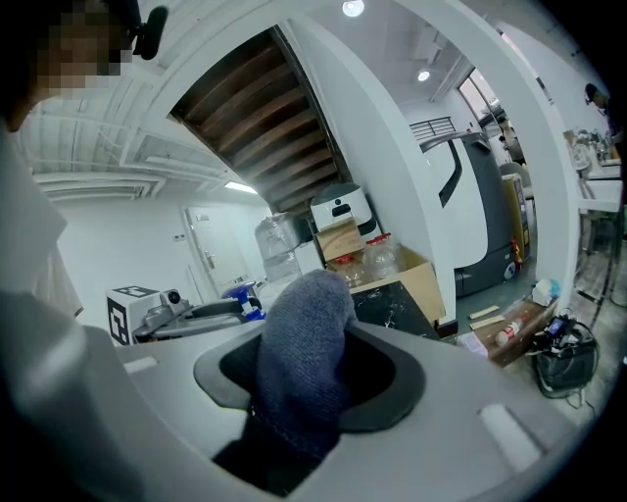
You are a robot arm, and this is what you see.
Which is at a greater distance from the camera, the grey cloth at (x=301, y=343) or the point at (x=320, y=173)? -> The point at (x=320, y=173)
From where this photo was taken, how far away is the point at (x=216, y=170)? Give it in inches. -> 81.1 inches
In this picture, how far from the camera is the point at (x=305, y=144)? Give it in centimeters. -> 160.7 centimeters
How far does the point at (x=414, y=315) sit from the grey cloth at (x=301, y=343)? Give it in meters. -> 0.291 meters
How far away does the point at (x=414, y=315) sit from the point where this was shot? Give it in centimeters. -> 24.3 centimeters
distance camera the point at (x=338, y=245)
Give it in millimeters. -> 1069 millimeters
